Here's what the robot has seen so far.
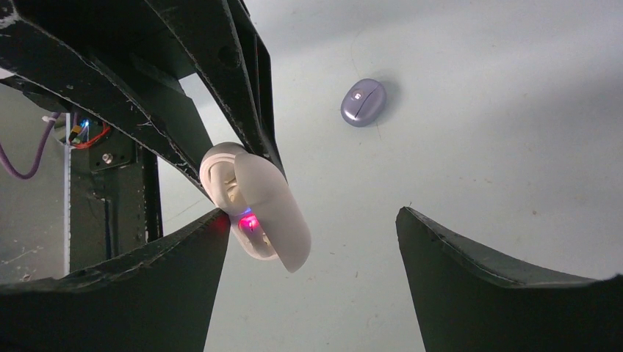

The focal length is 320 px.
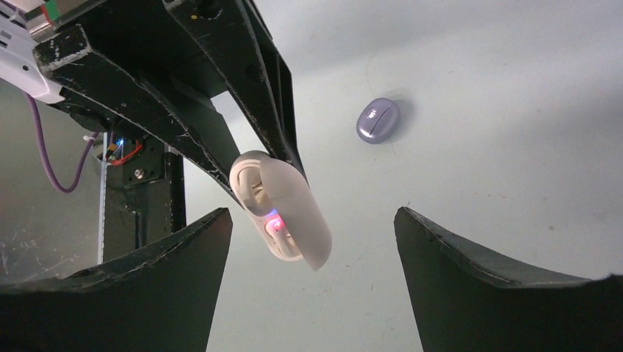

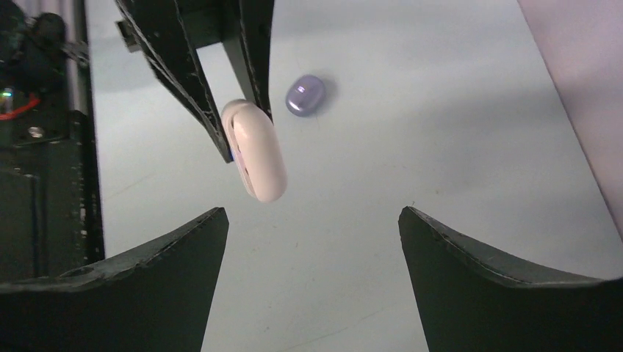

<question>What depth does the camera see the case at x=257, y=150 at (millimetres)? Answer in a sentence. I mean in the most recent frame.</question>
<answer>It's about 180 millimeters away.</answer>
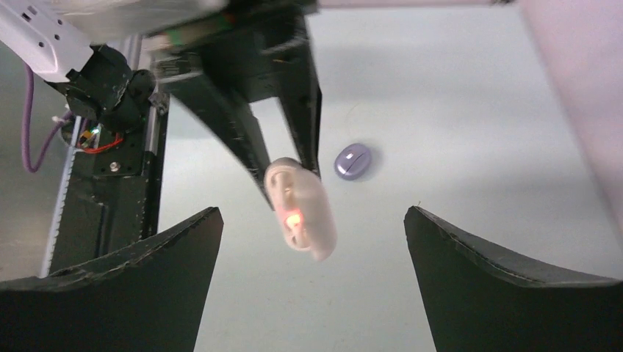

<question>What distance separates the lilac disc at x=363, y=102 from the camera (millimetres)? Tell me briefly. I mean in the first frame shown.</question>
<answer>Estimated at 388 millimeters.</answer>
